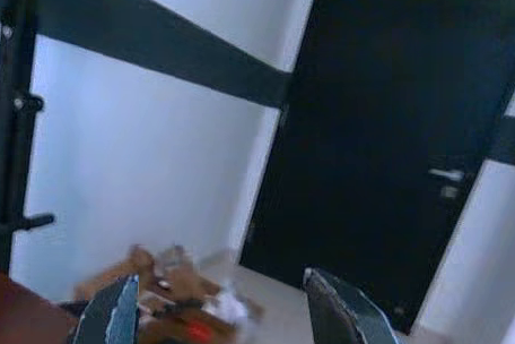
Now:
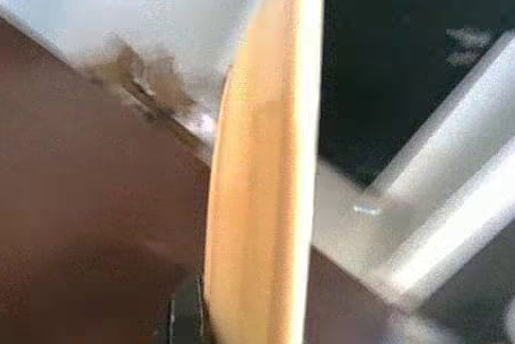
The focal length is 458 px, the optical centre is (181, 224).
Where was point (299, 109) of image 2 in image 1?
moved
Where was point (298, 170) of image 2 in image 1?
moved
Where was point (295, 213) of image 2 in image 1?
moved
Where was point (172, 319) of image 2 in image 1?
on the gripper
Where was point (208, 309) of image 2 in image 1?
on the gripper
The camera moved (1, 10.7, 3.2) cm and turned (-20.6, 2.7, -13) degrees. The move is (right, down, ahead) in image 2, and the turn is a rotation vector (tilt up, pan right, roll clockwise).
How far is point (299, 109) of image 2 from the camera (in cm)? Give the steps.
Same point in image 1: it moved, so can't triangulate
Depth by eye ≈ 6.0 cm
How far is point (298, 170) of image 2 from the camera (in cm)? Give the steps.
Same point in image 1: it moved, so can't triangulate
Depth by eye ≈ 5.9 cm
